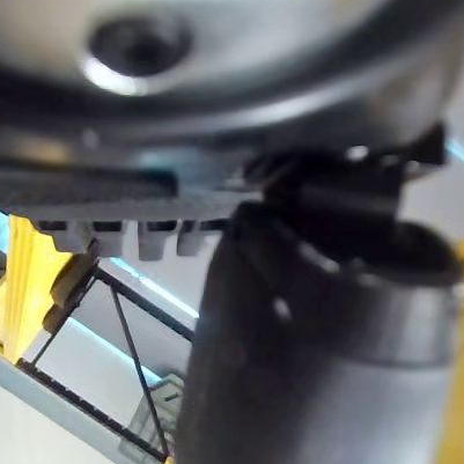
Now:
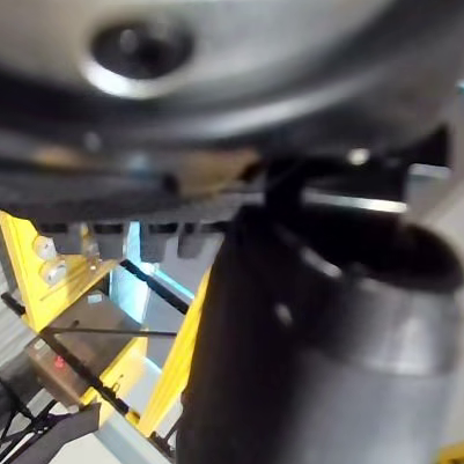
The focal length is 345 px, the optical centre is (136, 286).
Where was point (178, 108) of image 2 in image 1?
moved
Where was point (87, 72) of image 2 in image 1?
moved
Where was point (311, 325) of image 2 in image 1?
on the gripper
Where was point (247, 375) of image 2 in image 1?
on the gripper
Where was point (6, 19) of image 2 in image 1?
moved
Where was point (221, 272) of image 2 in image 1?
on the gripper
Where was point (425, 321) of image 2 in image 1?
moved
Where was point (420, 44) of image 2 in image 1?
on the gripper
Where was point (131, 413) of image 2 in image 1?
out of view
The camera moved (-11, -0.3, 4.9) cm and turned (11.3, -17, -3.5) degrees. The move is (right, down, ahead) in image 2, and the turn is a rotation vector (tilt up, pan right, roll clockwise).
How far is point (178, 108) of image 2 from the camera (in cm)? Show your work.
Same point in image 1: it moved, so can't triangulate
Estimated depth: about 4.4 cm
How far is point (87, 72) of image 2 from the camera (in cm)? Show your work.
Same point in image 1: it moved, so can't triangulate
Estimated depth: about 4.3 cm
